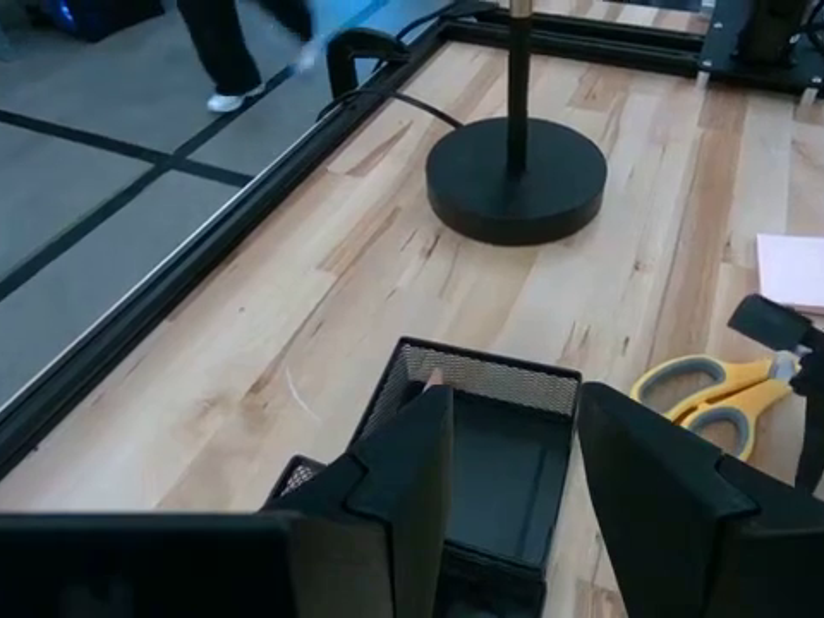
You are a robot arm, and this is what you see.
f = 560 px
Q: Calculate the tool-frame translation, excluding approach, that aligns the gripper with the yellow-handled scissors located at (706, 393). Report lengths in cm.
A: Right 13.3 centimeters and down 10.4 centimeters.
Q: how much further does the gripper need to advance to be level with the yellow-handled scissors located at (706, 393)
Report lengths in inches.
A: 8.0 inches.
